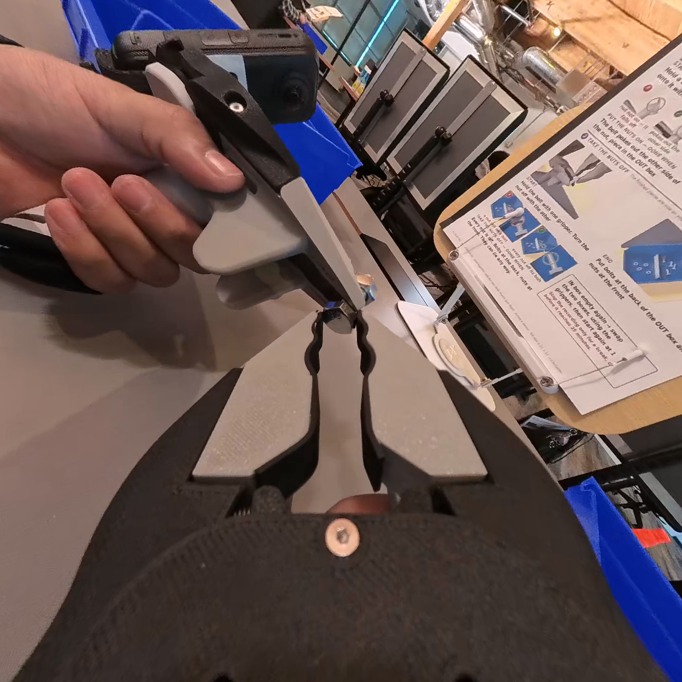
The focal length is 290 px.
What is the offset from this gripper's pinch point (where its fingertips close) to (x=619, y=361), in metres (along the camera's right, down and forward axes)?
(0.287, 0.036, 0.142)

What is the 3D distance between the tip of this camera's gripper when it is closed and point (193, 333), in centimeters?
11.6

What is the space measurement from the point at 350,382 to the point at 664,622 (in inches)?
13.96

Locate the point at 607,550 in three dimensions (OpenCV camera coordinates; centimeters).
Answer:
(26.1, 20.5, 28.1)

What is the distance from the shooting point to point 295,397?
0.275ft

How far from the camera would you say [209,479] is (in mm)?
63

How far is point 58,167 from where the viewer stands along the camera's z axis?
13.3 cm

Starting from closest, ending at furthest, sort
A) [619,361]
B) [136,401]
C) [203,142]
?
[203,142] < [136,401] < [619,361]

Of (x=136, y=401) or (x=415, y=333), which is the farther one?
(x=415, y=333)

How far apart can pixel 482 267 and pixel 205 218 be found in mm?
342

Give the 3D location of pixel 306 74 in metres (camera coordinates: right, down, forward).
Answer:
(-0.022, -0.168, 0.180)

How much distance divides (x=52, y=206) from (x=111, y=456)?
0.11m

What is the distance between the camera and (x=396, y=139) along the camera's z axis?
3.075ft

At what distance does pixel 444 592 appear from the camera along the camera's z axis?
43 mm

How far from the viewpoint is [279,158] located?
125 millimetres

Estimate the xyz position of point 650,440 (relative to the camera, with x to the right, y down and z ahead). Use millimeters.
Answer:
(620, 200, 572)

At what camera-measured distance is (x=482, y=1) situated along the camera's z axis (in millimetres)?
4337

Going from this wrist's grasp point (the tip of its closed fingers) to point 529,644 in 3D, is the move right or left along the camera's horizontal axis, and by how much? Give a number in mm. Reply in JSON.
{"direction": "right", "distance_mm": 26}

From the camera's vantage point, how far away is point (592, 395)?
1.010ft

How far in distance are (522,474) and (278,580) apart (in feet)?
0.18

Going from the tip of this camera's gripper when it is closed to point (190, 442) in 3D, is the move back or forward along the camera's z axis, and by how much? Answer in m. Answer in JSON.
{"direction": "back", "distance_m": 0.082}

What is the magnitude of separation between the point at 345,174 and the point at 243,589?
18.58 inches

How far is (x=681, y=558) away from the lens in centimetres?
425.8

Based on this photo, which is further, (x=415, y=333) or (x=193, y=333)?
(x=415, y=333)

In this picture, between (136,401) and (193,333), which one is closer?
(136,401)

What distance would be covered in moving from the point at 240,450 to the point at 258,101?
215 millimetres

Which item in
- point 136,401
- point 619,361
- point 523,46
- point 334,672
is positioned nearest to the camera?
point 334,672
